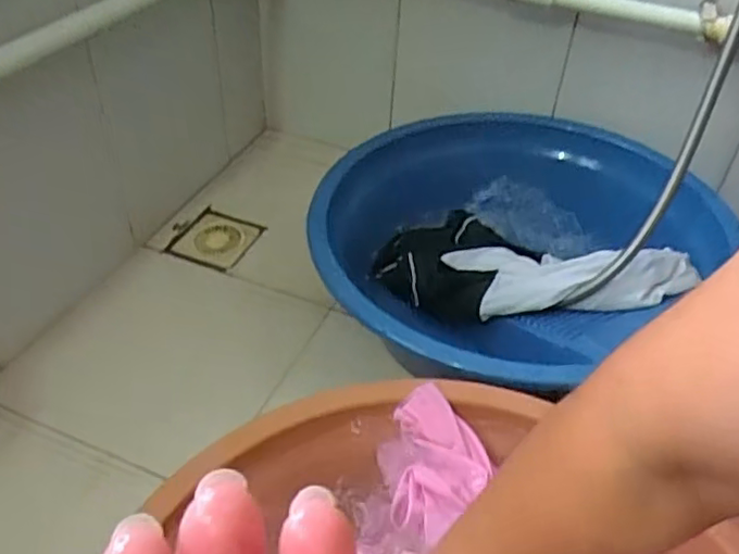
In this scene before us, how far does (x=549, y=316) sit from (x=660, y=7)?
430mm

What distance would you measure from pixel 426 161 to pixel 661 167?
1.033 feet

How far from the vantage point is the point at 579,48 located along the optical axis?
0.92 meters

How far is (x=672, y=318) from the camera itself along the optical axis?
0.983 feet

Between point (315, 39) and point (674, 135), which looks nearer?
point (674, 135)

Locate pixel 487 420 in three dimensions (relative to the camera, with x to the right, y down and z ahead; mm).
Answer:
(103, 126, 593)

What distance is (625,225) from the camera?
96.4 centimetres

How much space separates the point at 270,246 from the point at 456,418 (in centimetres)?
52.1

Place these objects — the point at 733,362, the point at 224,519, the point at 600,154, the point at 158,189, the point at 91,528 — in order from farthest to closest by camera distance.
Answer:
the point at 158,189, the point at 600,154, the point at 91,528, the point at 733,362, the point at 224,519

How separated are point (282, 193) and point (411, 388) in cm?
55.7

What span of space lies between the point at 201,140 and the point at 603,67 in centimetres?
66.2

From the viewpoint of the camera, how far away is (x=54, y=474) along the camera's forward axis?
704mm

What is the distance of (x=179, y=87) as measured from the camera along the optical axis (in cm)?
104.8

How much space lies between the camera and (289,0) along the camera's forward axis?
43.99 inches

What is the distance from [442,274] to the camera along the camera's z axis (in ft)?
2.70

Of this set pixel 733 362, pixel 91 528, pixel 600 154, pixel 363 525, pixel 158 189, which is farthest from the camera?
pixel 158 189

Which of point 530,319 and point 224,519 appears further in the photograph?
point 530,319

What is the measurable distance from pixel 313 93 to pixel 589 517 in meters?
1.20

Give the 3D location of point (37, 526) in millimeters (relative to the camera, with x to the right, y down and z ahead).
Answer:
(-330, 248, 675)

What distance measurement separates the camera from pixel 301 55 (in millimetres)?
1276

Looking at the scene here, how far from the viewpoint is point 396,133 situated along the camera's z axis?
3.062 feet

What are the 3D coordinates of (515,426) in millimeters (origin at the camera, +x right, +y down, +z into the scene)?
(127, 130, 591)

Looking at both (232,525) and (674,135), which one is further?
(674,135)
